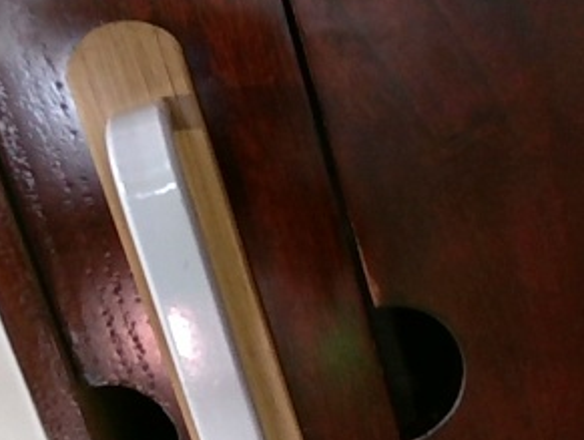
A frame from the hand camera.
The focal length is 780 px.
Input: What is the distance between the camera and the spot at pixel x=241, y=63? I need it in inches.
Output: Close to 7.6 inches.
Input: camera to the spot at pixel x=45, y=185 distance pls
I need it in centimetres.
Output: Maybe 19.7 centimetres.
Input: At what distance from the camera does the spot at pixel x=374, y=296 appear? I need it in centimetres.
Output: I'd say 21.1 centimetres.
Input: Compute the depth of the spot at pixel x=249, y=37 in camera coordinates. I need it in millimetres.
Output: It's 192 millimetres away.
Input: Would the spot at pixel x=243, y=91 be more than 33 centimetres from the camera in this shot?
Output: Nope.
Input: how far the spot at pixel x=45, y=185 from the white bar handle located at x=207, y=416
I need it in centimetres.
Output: It's about 7.2 centimetres.
